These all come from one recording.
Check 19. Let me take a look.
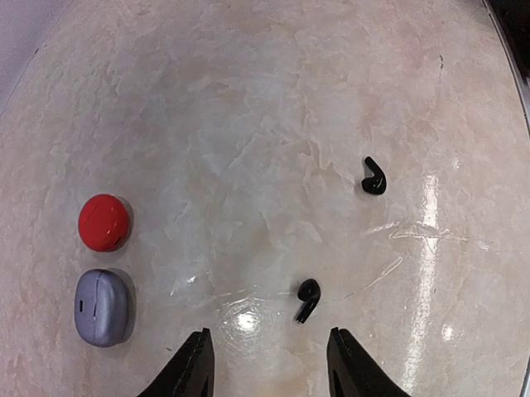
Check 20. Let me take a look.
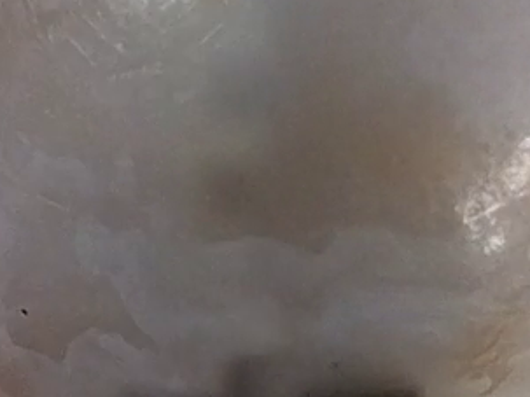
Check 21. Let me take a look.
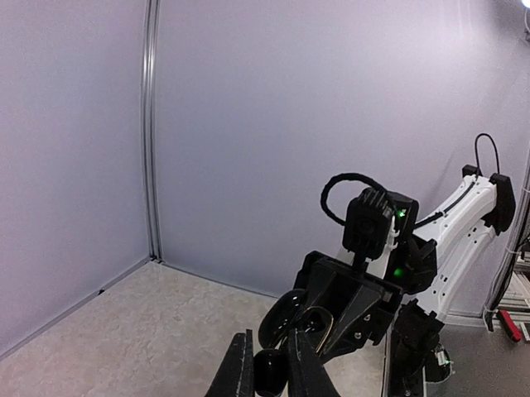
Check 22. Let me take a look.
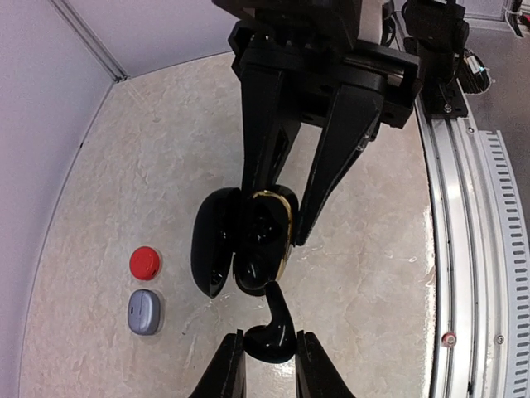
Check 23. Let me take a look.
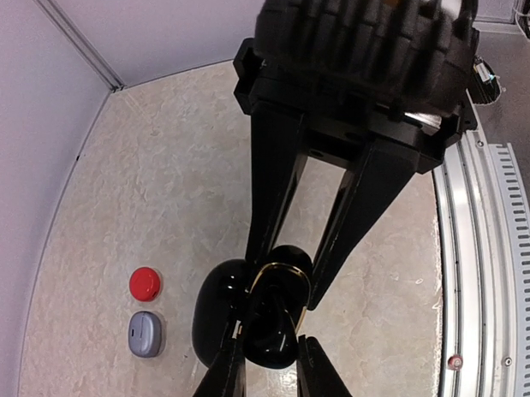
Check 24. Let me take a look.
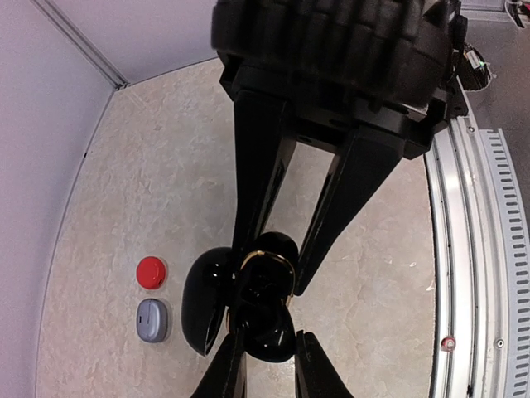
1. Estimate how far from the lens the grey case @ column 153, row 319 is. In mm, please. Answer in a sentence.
The grey case @ column 153, row 319 lies at roughly 352 mm from the camera.
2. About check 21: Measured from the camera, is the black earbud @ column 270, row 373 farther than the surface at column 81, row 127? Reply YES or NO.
NO
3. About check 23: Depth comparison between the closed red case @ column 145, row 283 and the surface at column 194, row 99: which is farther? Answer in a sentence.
Of the closed red case @ column 145, row 283 and the surface at column 194, row 99, the more distant from the viewpoint is the surface at column 194, row 99.
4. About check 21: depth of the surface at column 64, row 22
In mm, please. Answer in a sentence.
Measured from the camera, the surface at column 64, row 22 is 464 mm away.
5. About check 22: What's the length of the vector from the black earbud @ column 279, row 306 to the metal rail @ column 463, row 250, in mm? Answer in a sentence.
The vector from the black earbud @ column 279, row 306 to the metal rail @ column 463, row 250 has a length of 287 mm.
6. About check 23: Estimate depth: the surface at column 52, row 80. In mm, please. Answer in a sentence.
Along the camera's viewing axis, the surface at column 52, row 80 is 561 mm out.
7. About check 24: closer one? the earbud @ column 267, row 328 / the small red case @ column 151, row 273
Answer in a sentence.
Of the earbud @ column 267, row 328 and the small red case @ column 151, row 273, the one in front from the camera's view is the earbud.
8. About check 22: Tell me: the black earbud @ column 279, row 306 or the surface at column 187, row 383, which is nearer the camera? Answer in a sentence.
Of the black earbud @ column 279, row 306 and the surface at column 187, row 383, the shallower in depth is the black earbud @ column 279, row 306.
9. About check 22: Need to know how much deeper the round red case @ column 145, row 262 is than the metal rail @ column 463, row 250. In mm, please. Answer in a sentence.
The range offset of the round red case @ column 145, row 262 beyond the metal rail @ column 463, row 250 is 102 mm.
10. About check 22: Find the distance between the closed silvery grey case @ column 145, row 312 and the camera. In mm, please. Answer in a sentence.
The z-distance from the camera to the closed silvery grey case @ column 145, row 312 is 338 mm.
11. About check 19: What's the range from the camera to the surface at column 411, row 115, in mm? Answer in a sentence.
The camera is separated from the surface at column 411, row 115 by 223 mm.
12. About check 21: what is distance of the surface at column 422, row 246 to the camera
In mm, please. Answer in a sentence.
The surface at column 422, row 246 is at a depth of 345 mm.
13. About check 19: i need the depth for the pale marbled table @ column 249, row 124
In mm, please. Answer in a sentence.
Along the camera's viewing axis, the pale marbled table @ column 249, row 124 is 240 mm out.
